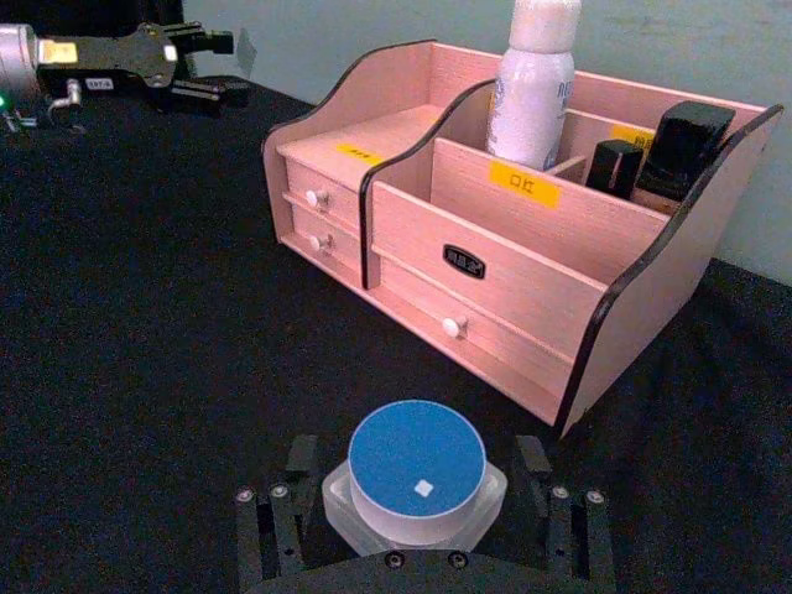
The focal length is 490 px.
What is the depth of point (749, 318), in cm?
34.4
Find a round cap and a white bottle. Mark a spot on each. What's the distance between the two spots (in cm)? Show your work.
Round cap: pixel (546, 24), depth ≈ 25.8 cm
White bottle: pixel (537, 68), depth ≈ 27.0 cm
Gap across the image ≈ 1.8 cm
Depth gap = 27.0 − 25.8 = 1.2 cm
Straight-line distance = √(gap across the image² + depth gap²) = √(1.8² + 1.2²) = 2.2 cm
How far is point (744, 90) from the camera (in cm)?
36.2
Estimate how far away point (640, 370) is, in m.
0.307
